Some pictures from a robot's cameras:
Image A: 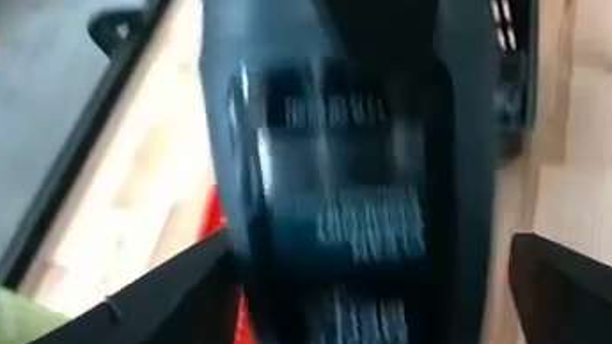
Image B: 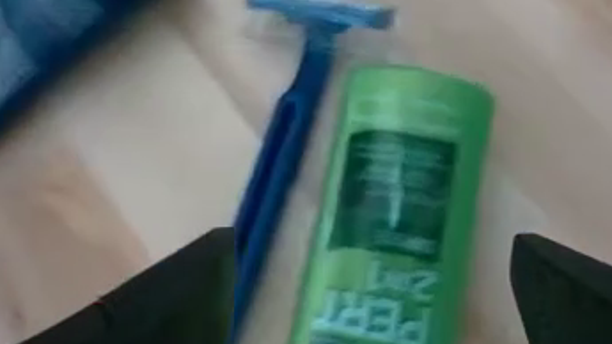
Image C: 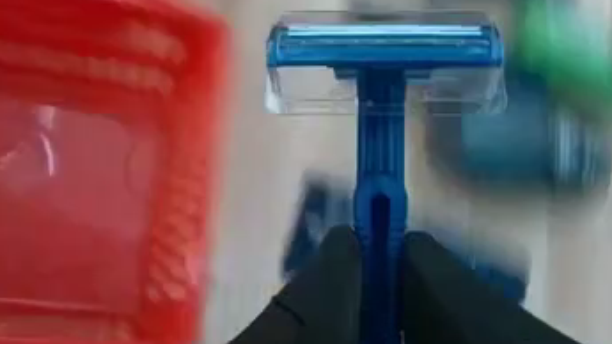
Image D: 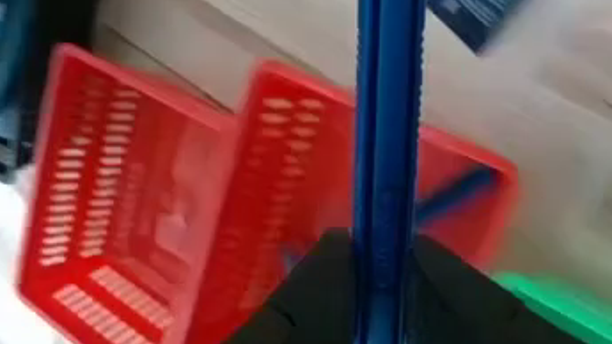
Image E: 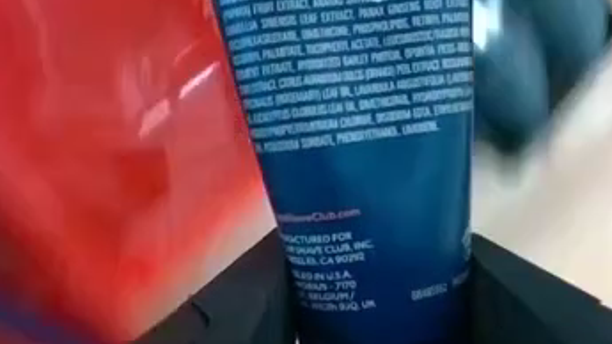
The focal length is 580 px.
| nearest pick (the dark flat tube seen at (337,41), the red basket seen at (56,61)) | the dark flat tube |
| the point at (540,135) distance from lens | 24.4 centimeters |
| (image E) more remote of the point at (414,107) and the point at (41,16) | the point at (41,16) |
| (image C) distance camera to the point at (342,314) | 7.2 centimeters |
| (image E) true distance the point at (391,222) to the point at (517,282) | 2.0 centimeters |
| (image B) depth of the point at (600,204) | 15.2 centimeters |
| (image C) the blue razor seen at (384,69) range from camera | 9.7 centimeters |
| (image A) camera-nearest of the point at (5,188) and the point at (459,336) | the point at (459,336) |
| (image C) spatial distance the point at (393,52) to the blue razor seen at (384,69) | 0.4 centimeters |
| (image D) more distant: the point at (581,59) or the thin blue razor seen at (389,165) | the point at (581,59) |
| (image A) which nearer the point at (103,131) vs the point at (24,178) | the point at (103,131) |
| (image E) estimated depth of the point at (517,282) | 8.2 centimeters |
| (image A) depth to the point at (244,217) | 9.1 centimeters |
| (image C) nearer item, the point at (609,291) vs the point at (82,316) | the point at (82,316) |
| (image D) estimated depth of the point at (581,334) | 20.7 centimeters |
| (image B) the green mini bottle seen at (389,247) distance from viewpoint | 13.0 centimeters |
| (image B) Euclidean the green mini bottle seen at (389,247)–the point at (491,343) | 4.4 centimeters |
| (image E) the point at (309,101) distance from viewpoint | 7.8 centimeters |
